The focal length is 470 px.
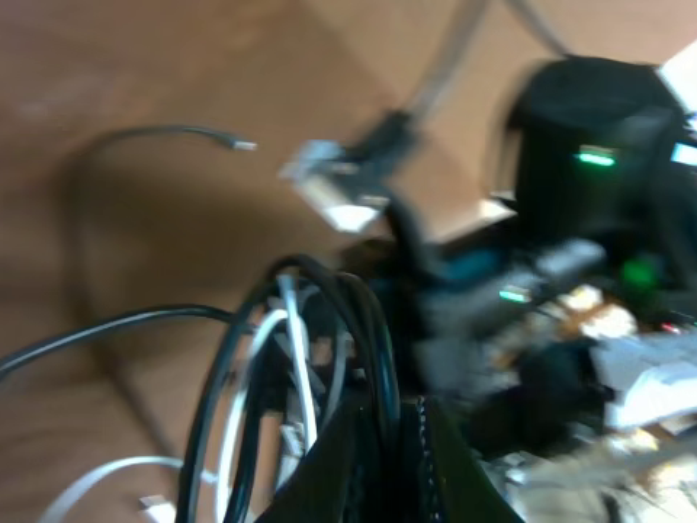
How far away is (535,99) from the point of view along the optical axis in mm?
183

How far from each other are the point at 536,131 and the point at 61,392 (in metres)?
0.289

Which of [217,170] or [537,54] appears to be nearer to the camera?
[217,170]

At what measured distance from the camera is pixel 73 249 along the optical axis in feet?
1.095

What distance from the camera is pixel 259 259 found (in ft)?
1.427

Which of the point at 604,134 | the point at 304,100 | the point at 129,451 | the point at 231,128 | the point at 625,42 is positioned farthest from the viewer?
the point at 625,42

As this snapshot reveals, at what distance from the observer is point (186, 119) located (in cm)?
47.0

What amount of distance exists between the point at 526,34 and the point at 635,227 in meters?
0.653

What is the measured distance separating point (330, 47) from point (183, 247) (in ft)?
1.735

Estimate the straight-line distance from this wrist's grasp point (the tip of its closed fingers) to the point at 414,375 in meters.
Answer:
0.113

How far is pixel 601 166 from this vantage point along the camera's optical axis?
17.7 cm

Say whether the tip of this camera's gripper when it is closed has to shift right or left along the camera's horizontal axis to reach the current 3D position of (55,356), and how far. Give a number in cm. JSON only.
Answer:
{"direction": "left", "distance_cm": 17.9}

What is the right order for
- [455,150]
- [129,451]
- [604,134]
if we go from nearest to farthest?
1. [604,134]
2. [129,451]
3. [455,150]

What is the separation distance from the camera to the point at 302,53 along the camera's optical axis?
2.321ft

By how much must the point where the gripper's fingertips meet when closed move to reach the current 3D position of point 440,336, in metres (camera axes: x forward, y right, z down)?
(0.112, 0.033, 0.000)

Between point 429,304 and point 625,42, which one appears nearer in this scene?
point 429,304

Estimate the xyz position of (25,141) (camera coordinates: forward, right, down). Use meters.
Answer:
(0.354, -0.226, -0.084)

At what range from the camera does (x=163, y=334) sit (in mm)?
342

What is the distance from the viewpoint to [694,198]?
21.8cm

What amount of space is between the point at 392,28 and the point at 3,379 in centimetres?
73.1

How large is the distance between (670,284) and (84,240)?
35.9 centimetres

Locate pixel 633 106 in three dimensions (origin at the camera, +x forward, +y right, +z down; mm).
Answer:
(170, 110, -60)

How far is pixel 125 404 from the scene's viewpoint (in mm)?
303

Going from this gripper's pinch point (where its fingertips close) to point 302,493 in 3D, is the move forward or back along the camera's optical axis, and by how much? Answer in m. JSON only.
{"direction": "back", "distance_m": 0.033}

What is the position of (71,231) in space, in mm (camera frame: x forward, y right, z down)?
(340, -187, -20)

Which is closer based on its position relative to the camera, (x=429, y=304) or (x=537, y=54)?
(x=429, y=304)

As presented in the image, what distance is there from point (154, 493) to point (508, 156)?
27.2cm
